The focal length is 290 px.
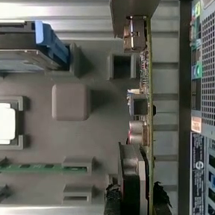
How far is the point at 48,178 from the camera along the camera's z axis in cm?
37.6

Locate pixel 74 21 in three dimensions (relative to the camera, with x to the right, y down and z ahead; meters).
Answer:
(-0.041, -0.108, 0.376)

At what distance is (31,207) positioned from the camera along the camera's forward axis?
0.38m

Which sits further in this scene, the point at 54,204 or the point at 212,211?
the point at 54,204

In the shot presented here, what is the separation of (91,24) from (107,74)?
68mm

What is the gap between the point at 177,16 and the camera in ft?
1.22

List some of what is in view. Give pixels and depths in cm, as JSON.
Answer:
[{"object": "grey holder", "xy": [33, 145], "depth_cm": 37.6}, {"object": "gpu", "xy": [140, 153], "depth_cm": 15.0}]

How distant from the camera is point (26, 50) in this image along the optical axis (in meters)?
0.22

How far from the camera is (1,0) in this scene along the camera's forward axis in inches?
14.91

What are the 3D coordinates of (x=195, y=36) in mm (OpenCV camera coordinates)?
(102, -83, 338)

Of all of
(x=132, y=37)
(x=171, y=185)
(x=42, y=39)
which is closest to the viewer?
(x=132, y=37)

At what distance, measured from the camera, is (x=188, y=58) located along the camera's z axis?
1.166ft

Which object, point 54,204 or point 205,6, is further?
point 54,204

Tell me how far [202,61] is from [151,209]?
225 millimetres

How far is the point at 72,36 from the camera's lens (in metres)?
0.38

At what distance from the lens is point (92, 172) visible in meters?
0.38

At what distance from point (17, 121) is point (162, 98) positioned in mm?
183

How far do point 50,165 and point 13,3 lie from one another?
0.21 m
